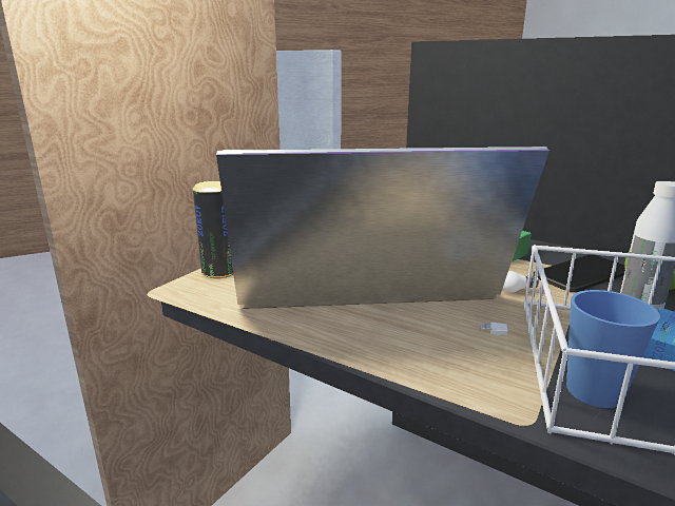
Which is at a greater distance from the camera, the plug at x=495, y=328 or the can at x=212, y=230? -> The can
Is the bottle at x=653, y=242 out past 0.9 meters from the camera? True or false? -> False
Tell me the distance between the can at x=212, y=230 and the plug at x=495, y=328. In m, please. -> Approx. 0.393 meters
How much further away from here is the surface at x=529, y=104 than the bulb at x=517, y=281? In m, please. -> Approx. 0.356 meters
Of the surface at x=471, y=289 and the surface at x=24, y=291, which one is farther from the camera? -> The surface at x=24, y=291
